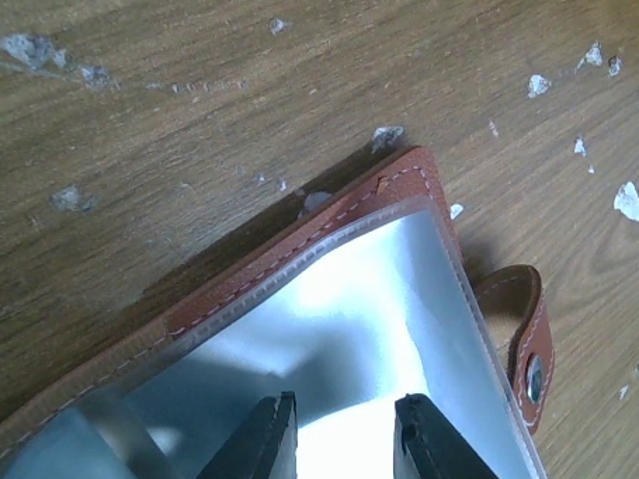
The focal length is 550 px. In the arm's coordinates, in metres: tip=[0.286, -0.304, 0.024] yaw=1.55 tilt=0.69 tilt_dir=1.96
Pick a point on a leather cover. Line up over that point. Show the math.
Leather cover: at (406, 176)
Going straight down, the gripper lands at: (328, 418)
Offset right in the image ≈ 0.020 m
Offset up in the image ≈ 0.041 m
Image right, in the arm's axes = (cos(yaw), sin(yaw)) = (cos(1.55), sin(1.55)) = (0.021, 1.000)
Image up, in the arm's axes = (-sin(yaw), cos(yaw)) = (-1.000, 0.021)
Move = offset right × image right + offset up × image up = 0.020 × (0.021, 1.000) + 0.041 × (-1.000, 0.021) = (-0.041, 0.021) m
New position = tip + move = (0.286, -0.304) + (-0.041, 0.021) = (0.245, -0.283) m
Length of the move = √((-0.041)² + 0.021²) = 0.046 m
Lined up already (within 0.02 m)? 0.046 ≥ 0.02, so no
